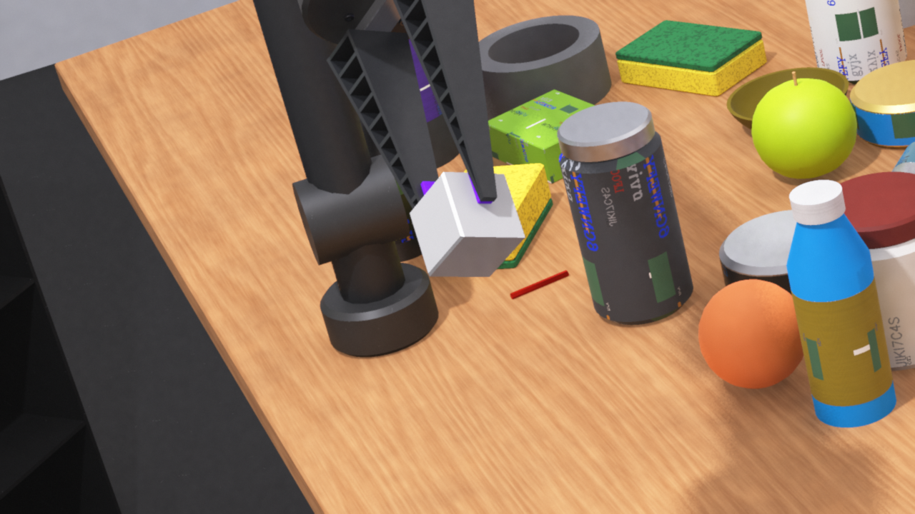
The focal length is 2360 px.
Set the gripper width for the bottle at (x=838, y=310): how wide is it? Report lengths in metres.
0.05
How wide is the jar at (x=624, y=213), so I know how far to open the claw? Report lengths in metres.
0.07
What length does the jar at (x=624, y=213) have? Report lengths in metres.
0.15
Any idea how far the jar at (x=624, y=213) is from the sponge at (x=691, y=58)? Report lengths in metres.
0.38
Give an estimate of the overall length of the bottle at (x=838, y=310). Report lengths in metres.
0.15
